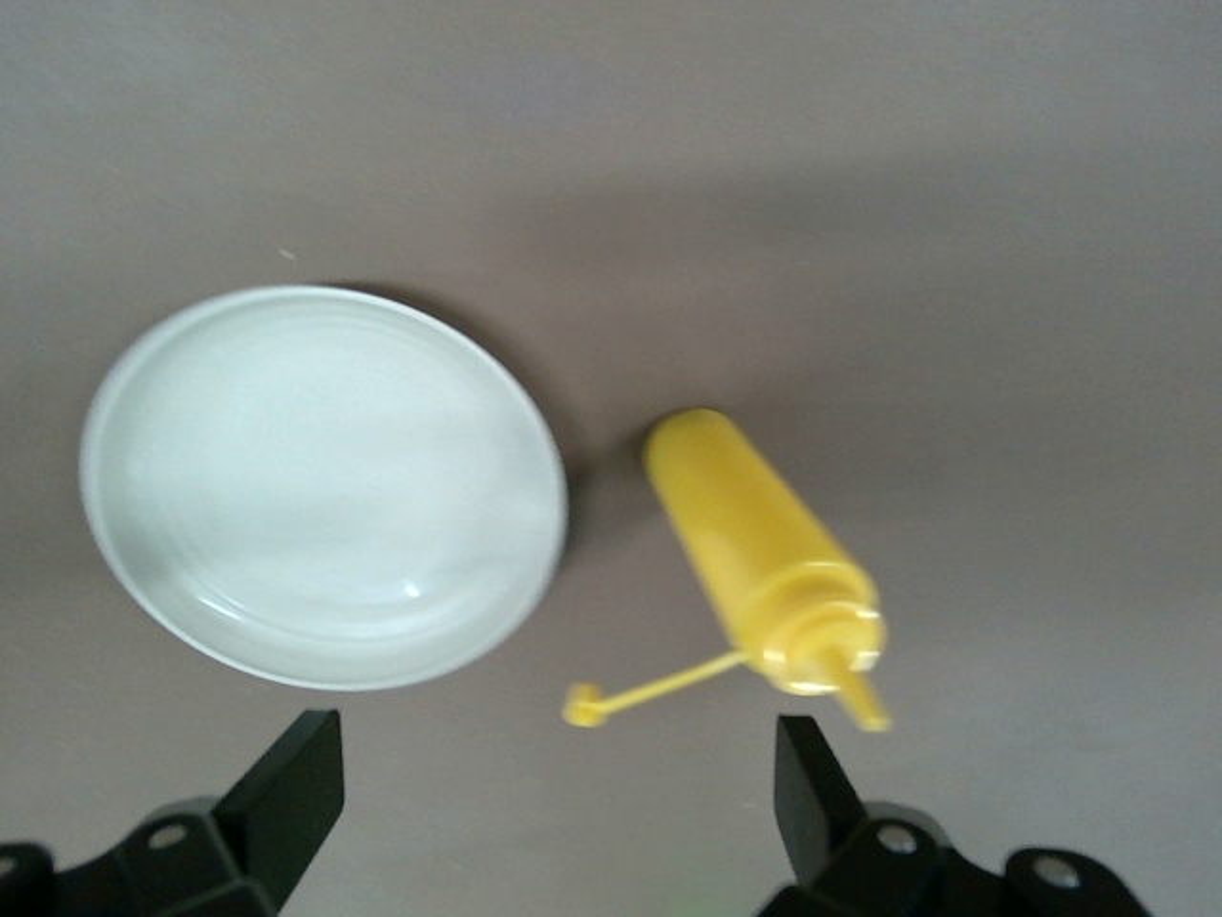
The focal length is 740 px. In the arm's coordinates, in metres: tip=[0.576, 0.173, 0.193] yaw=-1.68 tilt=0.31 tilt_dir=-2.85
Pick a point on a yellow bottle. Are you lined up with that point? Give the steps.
Yellow bottle: pixel (791, 597)
Where the gripper would land: (535, 435)
Offset right in the picture ≈ 0.073 m
Offset up in the picture ≈ -0.009 m
Picture right, in the arm's axes = (cos(yaw), sin(yaw)) = (cos(-1.68), sin(-1.68)) = (-0.109, -0.994)
Picture up, in the arm's axes = (-sin(yaw), cos(yaw)) = (0.994, -0.109)
Move = offset right × picture right + offset up × picture up = 0.073 × (-0.109, -0.994) + (-0.009) × (0.994, -0.109) = (-0.017, -0.072) m
Goal = tip + move = (0.576, 0.173) + (-0.017, -0.072) = (0.559, 0.101) m
Length of the move = √((-0.017)² + (-0.072)²) = 0.074 m
Lined up (within 0.02 m)? 0.074 ≥ 0.02, so no
